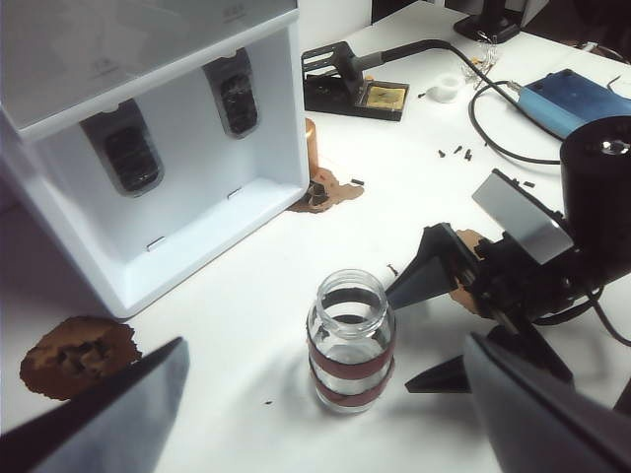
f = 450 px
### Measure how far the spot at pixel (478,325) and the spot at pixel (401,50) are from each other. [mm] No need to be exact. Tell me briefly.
roughly 380 millimeters

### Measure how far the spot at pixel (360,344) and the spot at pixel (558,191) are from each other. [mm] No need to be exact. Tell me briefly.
roughly 366 millimeters

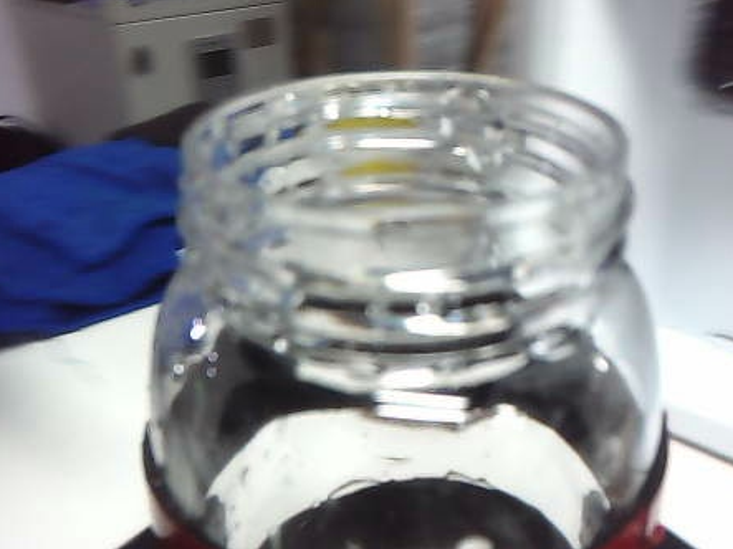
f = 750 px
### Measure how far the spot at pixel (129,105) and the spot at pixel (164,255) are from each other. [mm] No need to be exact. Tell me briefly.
roughly 1276 millimeters

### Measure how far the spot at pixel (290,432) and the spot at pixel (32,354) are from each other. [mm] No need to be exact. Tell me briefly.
roughly 322 millimeters

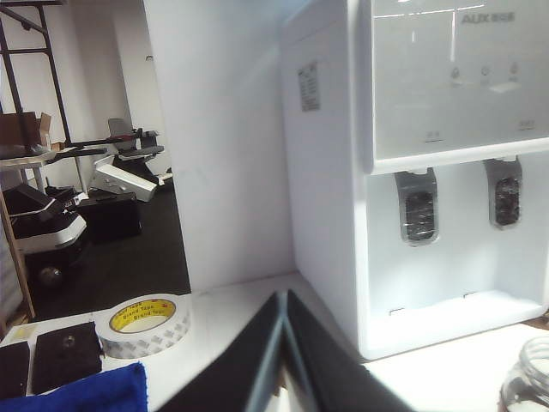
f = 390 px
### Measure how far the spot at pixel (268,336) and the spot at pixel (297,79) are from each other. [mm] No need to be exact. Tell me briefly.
roughly 461 millimeters

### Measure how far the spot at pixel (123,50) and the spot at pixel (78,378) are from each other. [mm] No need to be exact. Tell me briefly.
roughly 3683 millimeters

